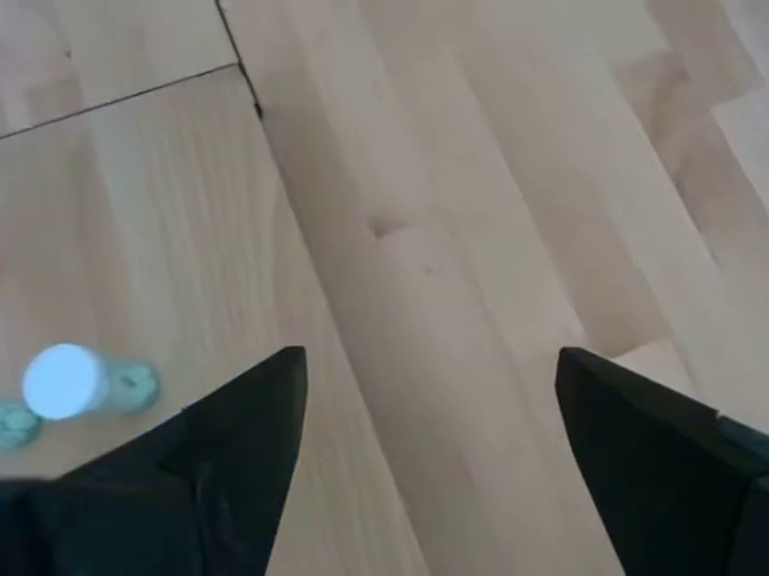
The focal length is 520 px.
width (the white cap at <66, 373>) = 29 mm
